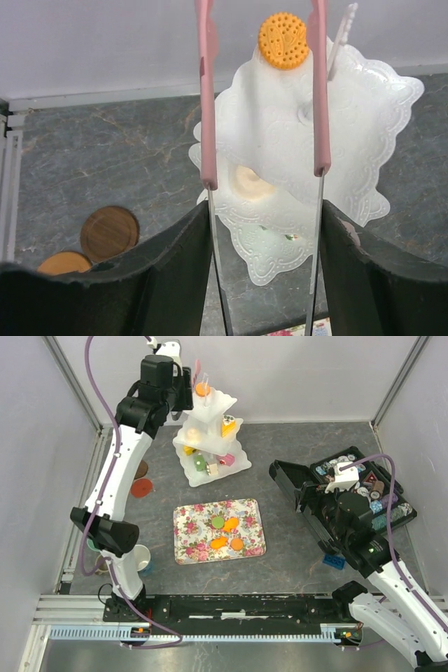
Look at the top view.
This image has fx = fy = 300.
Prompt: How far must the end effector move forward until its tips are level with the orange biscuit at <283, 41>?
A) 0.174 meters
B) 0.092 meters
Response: A

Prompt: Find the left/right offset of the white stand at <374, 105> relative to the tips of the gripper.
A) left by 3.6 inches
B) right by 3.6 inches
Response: B

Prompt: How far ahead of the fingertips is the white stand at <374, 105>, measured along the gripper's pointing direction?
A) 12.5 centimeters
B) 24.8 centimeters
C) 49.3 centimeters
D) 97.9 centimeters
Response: A

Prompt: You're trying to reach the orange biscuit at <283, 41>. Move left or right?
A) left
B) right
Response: B

